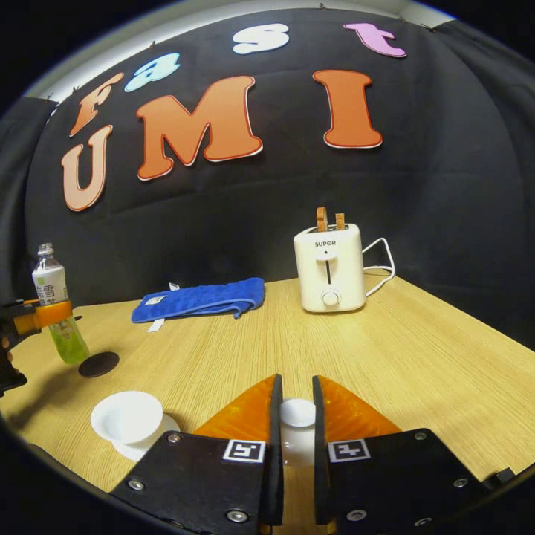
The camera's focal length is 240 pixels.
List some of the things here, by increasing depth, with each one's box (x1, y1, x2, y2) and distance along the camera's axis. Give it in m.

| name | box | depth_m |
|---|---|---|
| white toaster | [294, 224, 366, 313] | 0.412 |
| orange letter | [137, 76, 263, 181] | 0.489 |
| blue towel | [132, 277, 265, 323] | 0.526 |

